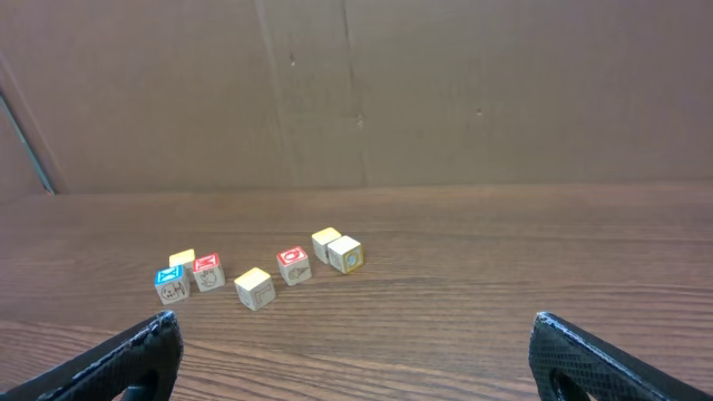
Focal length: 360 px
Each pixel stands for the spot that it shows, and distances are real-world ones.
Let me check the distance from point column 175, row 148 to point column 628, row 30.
790 mm
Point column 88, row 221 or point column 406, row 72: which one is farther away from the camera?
Point column 88, row 221
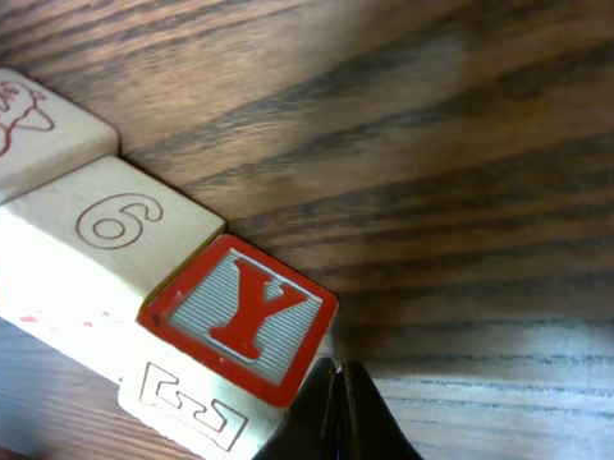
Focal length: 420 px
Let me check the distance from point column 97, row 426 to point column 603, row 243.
205 mm
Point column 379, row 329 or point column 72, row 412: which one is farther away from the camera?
Point column 72, row 412
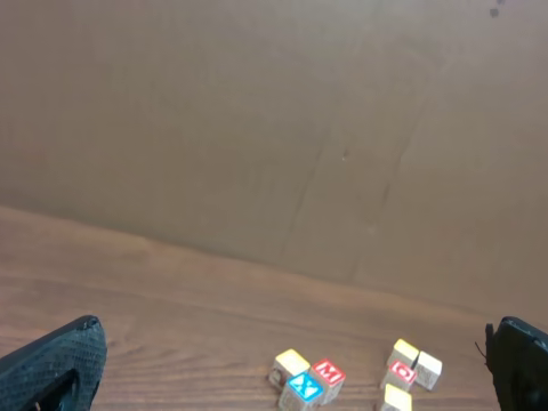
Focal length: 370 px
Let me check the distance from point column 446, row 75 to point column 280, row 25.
288 mm
